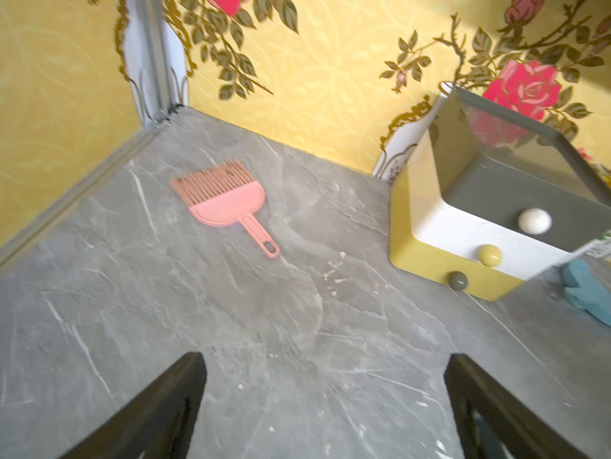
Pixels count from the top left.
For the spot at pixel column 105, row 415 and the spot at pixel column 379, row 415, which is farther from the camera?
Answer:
spot at pixel column 379, row 415
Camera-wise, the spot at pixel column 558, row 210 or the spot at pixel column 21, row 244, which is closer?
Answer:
spot at pixel column 558, row 210
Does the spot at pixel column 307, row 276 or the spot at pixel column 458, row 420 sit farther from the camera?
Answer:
spot at pixel column 307, row 276
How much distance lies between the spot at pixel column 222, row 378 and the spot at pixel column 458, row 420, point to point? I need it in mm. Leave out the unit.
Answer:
260
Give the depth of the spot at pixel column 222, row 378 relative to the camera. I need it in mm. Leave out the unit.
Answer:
286
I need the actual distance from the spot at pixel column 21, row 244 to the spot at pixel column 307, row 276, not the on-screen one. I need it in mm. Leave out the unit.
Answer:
356
